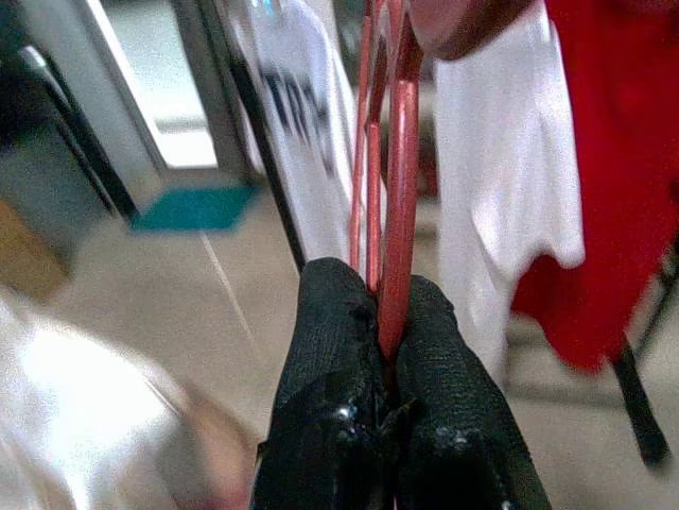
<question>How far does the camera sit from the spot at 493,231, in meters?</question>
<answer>0.56 m</answer>
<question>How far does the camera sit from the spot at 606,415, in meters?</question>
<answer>0.87 m</answer>
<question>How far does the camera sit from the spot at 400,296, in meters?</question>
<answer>0.07 m</answer>
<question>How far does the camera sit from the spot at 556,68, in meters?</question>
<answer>0.43 m</answer>
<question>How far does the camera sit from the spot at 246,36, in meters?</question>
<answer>0.62 m</answer>
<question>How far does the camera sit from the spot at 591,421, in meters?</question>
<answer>0.86 m</answer>
